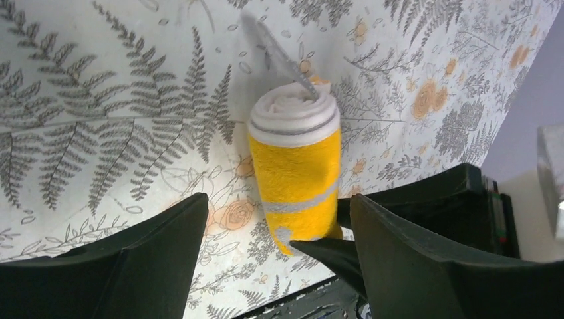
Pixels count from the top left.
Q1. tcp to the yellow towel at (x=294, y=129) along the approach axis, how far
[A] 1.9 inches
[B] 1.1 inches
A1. B

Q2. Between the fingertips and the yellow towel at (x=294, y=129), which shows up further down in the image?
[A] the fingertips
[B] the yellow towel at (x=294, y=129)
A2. A

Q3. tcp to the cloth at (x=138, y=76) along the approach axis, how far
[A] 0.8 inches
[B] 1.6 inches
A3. B

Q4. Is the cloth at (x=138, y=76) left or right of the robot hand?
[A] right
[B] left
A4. B

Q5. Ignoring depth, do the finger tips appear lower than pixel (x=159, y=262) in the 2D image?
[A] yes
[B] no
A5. B

